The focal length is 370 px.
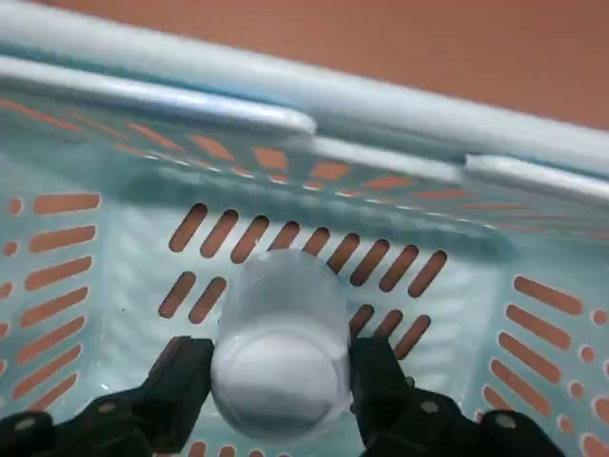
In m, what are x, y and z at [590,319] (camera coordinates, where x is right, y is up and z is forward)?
(0.125, -0.038, 0.161)

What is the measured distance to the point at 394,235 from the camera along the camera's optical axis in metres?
0.221

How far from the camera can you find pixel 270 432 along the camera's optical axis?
12.8 centimetres

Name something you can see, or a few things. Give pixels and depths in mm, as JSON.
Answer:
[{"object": "blue cup", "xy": [281, 382], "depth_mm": 125}, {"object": "blue basket", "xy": [485, 286], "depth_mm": 228}]

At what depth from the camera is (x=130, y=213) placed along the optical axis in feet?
0.697

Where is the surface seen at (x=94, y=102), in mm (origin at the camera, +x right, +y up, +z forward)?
(-41, 25, 70)

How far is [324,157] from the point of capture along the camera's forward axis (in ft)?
0.285

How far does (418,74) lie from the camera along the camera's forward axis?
21.1cm

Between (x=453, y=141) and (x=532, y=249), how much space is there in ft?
0.551

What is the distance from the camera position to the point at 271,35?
0.673 feet

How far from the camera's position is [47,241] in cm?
16.4

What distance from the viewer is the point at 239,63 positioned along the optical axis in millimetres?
63

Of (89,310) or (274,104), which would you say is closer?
(274,104)

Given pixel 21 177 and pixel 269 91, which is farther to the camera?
pixel 21 177

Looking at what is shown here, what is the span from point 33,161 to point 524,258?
0.804 ft

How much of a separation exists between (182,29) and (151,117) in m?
0.162

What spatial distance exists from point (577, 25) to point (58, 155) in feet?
0.921

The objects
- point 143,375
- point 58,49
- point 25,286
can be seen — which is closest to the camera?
point 58,49
